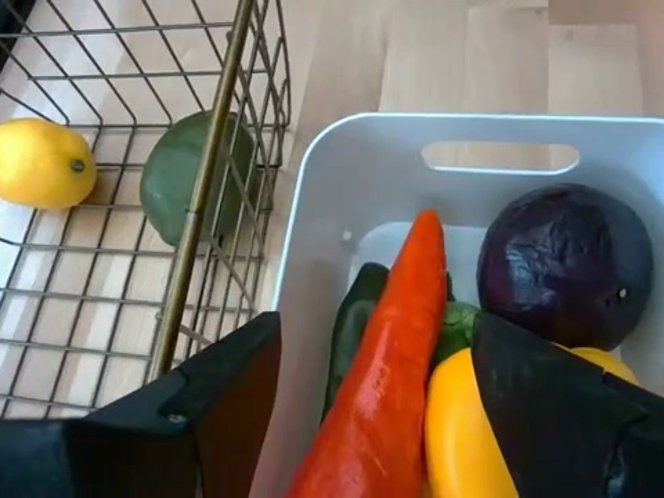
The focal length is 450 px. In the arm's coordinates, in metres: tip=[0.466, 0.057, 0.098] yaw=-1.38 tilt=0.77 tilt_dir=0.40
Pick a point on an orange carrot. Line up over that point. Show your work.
Orange carrot: at (393, 361)
Where the gripper would land: (396, 361)
Error right in the image ≈ -0.002 m
Error up in the image ≈ -0.001 m
Image right, in the arm's axes = (cos(yaw), sin(yaw)) = (cos(-1.38), sin(-1.38)) = (0.190, -0.982)
Image up, in the arm's axes = (-sin(yaw), cos(yaw)) = (0.982, 0.190)
Move = error right * image right + error up * image up = -0.002 * (0.190, -0.982) + (-0.001) * (0.982, 0.190) = (-0.001, 0.002) m
Target = tip + move = (0.466, 0.057) + (-0.001, 0.002) = (0.465, 0.059) m
Length of the move = sqrt((-0.001)^2 + 0.002^2) = 0.002 m
Lined up before the move (within 0.02 m)? 0.002 < 0.02, so yes
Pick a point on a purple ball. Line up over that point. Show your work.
Purple ball: at (566, 263)
Where the gripper would land: (396, 361)
Error right in the image ≈ 0.058 m
Error up in the image ≈ 0.031 m
Image right, in the arm's axes = (cos(yaw), sin(yaw)) = (cos(-1.38), sin(-1.38)) = (0.190, -0.982)
Image up, in the arm's axes = (-sin(yaw), cos(yaw)) = (0.982, 0.190)
Move = error right * image right + error up * image up = 0.058 * (0.190, -0.982) + 0.031 * (0.982, 0.190) = (0.041, -0.051) m
Target = tip + move = (0.466, 0.057) + (0.041, -0.051) = (0.507, 0.006) m
Length of the move = sqrt(0.041^2 + (-0.051)^2) = 0.065 m
Lined up before the move (within 0.02 m)? 0.065 >= 0.02, so no
